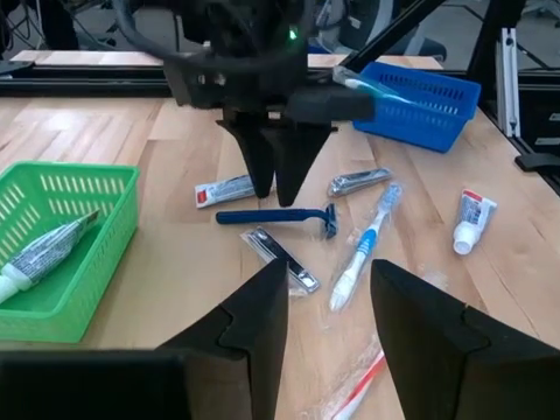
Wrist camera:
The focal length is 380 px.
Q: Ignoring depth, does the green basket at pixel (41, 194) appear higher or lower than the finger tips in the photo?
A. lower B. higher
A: B
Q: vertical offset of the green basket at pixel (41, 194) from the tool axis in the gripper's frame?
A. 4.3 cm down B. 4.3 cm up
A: A
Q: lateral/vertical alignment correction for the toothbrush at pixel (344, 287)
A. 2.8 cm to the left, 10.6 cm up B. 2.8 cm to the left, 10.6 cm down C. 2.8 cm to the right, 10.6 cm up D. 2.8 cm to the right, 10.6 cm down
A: D
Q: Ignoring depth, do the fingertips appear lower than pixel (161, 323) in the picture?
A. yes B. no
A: B
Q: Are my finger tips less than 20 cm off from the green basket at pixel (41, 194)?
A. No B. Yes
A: A
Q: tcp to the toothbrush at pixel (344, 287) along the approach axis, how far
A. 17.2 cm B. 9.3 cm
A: A
